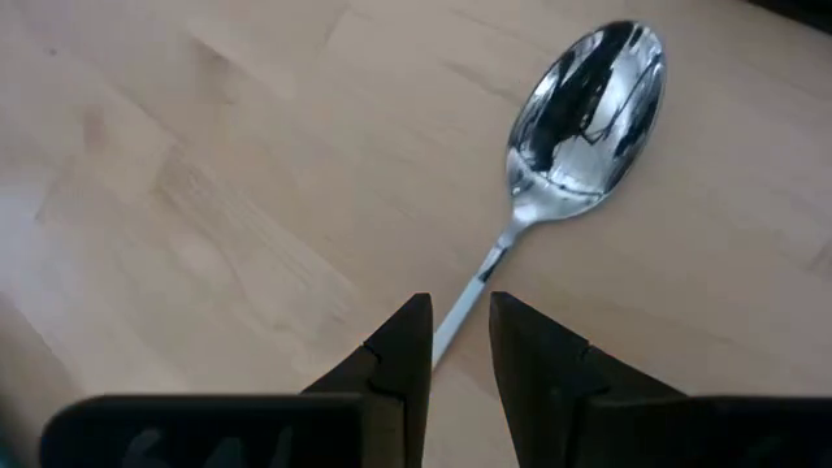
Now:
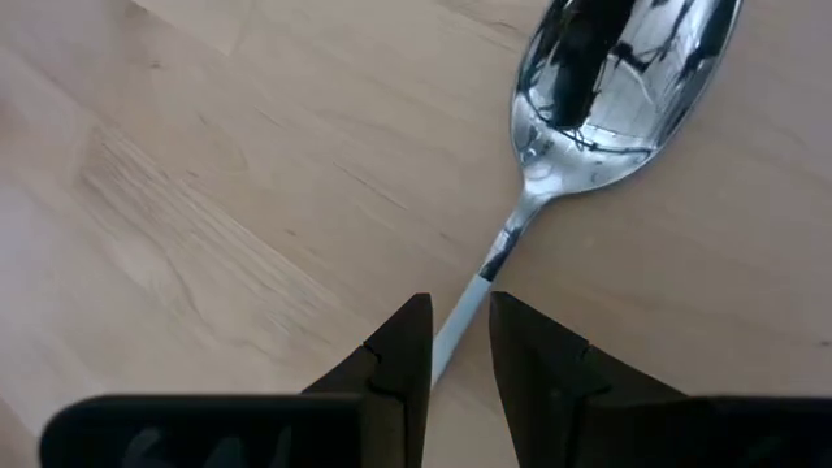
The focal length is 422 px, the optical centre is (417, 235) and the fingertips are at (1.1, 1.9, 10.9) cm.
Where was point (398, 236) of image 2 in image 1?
[412, 243]
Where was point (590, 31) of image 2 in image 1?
[565, 105]
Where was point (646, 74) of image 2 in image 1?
[595, 147]
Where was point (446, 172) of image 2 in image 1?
[453, 196]
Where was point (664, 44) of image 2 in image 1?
[607, 128]
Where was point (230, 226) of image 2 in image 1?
[278, 231]
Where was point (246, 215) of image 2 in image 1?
[292, 222]
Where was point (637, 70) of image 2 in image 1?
[589, 144]
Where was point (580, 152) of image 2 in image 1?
[553, 190]
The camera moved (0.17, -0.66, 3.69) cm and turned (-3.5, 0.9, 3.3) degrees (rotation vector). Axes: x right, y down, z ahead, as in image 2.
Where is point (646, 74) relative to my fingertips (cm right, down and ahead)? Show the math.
Match in image 1: (595, 147)
Lens distortion: small
Without the rotation = (595, 147) rotated by (3.5, -0.9, -3.3) degrees = (584, 110)
Shift in x = 584 - 646 = -62 px
Pixels from centre = 584 - 417 = 167 px
Depth = (focal length * move right - pixels from centre * move ahead) / shift = (422 * 0.17 - 167 * 3.69) / (-62) = (71.74 - 616.23) / (-62) = -544.49 / (-62) = 8.8 cm
Right of the camera = (x - centre x) * depth / focal length = (646 - 417) * 8.8 / 422 = 4.8 cm
Down from the camera = (y - centre y) * depth / focal length = (74 - 235) * 8.8 / 422 = -3.4 cm
Offset = (right, down, depth) - fingertips = (4.8, -3.4, 8.8) - (1.1, 1.9, 10.9) = (3.7, -5.3, -2.1) cm
Is that point where the fingertips would close? no
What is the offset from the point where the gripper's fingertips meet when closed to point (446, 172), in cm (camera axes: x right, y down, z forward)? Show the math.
Match in image 1: (453, 196)
Lens distortion: small
Without the rotation = (453, 196) rotated by (3.5, -0.9, -3.3) degrees = (444, 168)
Shift in y = 168 - 172 = -4 px, too small to triangulate
Estimated depth ~ 12.6 cm
Right of the camera = (x - centre x) * depth / focal length = (446 - 417) * 12.6 / 422 = 0.9 cm
Down from the camera = (y - centre y) * depth / focal length = (172 - 235) * 12.6 / 422 = -1.9 cm
Offset = (right, down, depth) - fingertips = (0.9, -1.9, 12.6) - (1.1, 1.9, 10.9) = (-0.2, -3.8, 1.7) cm
Is that point where the fingertips would close? no
